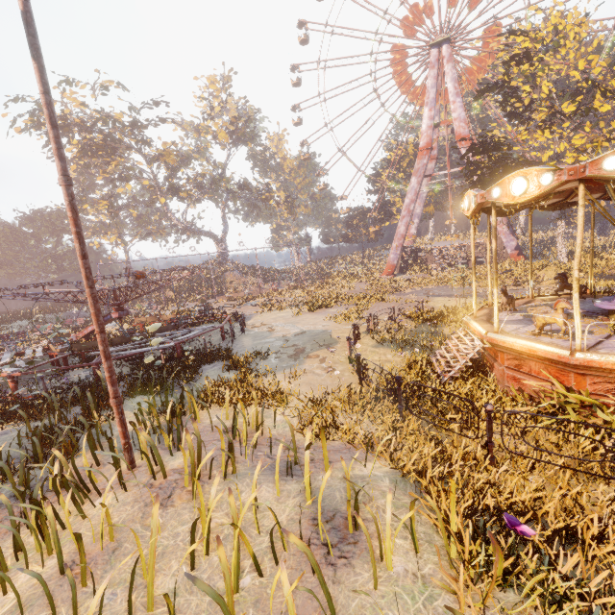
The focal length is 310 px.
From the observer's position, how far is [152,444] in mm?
5254

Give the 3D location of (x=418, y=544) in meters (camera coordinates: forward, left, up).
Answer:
(3.71, -1.34, -2.86)

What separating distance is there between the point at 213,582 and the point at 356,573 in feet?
5.47

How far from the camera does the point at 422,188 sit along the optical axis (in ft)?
135

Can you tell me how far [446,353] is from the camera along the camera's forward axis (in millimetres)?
9516

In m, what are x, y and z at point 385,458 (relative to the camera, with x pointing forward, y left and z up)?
(5.98, -1.52, -2.94)

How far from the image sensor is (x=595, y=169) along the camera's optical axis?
536 centimetres

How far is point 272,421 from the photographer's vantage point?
7.98 m

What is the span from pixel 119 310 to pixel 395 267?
3377 centimetres

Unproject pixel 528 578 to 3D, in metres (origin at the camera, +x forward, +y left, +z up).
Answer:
(3.17, -2.27, -2.80)

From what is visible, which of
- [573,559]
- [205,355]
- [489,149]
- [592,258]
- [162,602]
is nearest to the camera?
[573,559]

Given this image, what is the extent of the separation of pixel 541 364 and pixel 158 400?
36.0 ft

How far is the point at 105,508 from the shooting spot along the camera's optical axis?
405cm

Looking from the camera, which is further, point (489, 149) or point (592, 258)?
point (489, 149)

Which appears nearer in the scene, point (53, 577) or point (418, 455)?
point (53, 577)

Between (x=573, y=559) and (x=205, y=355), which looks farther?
(x=205, y=355)

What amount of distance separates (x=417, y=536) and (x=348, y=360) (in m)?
7.58

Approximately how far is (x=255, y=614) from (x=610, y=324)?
9380 mm

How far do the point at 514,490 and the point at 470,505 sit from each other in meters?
0.72

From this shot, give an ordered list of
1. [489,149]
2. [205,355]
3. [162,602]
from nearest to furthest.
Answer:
[162,602] < [205,355] < [489,149]

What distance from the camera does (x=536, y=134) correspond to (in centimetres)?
2156

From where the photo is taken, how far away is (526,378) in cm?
759

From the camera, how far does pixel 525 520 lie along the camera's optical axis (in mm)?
4293
